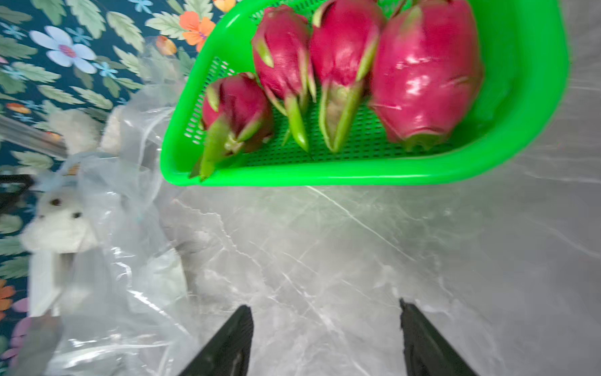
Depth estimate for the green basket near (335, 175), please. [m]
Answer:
0.158 metres
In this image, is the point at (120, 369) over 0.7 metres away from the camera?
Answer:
no
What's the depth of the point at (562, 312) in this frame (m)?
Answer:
0.135 metres
